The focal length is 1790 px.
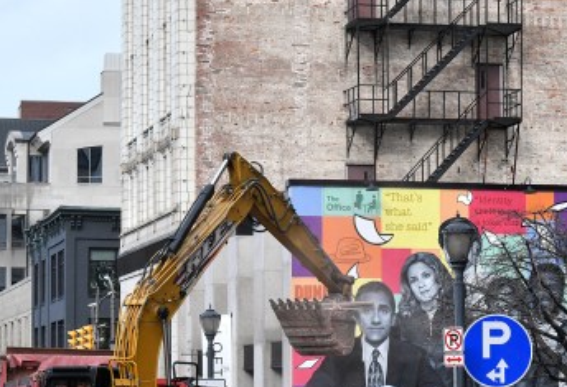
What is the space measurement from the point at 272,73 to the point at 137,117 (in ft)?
30.4

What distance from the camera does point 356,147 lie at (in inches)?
2424

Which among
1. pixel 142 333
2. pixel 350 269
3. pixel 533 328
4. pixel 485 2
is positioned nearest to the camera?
pixel 142 333

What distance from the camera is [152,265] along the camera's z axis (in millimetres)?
27183

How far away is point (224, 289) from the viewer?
5697cm

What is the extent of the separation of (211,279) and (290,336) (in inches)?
886

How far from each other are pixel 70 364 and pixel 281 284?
24.0 m

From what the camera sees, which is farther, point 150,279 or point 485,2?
point 485,2

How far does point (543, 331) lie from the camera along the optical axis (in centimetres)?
4050

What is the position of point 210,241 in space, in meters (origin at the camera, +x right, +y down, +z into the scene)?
(-1.13, 0.73, 27.60)

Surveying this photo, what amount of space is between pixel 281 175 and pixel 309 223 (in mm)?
8455

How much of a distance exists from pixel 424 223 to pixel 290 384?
6408mm

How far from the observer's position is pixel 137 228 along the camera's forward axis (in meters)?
67.8

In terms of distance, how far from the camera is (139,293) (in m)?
26.5

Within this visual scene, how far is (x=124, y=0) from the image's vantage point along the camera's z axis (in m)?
71.2

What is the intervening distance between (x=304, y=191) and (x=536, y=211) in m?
7.44

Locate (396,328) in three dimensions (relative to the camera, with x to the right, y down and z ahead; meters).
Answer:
(3.28, 3.93, 52.04)

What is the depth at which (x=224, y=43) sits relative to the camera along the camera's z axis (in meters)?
61.0

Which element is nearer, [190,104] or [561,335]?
[561,335]

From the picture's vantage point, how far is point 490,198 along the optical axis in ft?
177

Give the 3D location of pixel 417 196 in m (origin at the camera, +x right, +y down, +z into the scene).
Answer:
(4.03, 0.10, 53.75)

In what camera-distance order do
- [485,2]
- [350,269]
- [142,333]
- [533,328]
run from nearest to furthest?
1. [142,333]
2. [533,328]
3. [350,269]
4. [485,2]

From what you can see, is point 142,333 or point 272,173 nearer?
point 142,333
